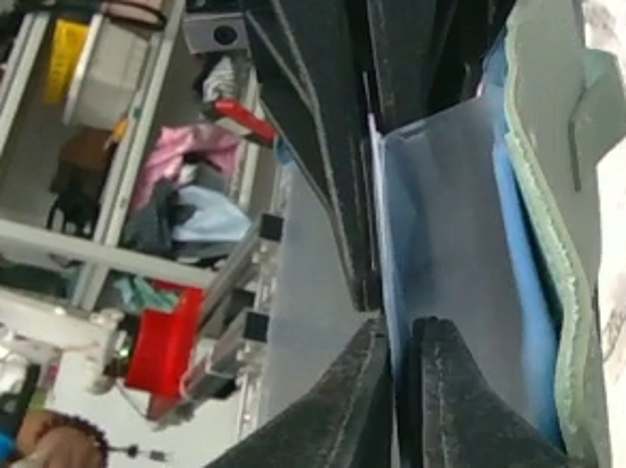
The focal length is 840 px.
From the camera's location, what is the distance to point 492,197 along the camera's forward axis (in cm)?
16.0

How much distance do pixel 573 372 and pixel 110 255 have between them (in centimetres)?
209.6

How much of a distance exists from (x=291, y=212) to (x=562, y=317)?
0.784 metres

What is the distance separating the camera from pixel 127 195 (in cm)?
228.1

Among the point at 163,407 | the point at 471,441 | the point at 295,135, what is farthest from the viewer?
the point at 163,407

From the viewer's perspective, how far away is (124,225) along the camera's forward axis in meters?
2.249

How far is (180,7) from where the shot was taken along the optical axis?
2.566m

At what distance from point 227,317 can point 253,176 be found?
1.344m

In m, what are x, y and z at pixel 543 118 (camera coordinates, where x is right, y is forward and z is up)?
(0.047, 0.165, 0.023)

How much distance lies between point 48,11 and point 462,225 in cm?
241.8

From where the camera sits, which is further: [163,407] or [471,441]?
[163,407]

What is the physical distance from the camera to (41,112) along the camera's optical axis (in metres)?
2.460

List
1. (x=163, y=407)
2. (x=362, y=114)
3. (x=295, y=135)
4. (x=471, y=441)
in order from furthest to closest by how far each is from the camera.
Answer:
(x=163, y=407), (x=295, y=135), (x=362, y=114), (x=471, y=441)

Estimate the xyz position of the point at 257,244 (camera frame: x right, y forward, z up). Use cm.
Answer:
(-5.9, 95.4, -1.2)

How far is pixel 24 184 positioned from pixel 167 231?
19.57 inches

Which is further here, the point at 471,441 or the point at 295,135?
the point at 295,135

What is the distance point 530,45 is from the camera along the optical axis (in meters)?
0.170

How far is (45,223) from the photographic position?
243.9cm

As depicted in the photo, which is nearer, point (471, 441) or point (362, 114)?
point (471, 441)

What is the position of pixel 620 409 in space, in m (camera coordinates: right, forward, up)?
(0.122, 0.320, -0.070)

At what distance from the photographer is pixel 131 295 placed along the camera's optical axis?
92.63 inches

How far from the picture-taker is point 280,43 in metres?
0.191

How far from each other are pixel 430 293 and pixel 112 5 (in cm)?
245.7
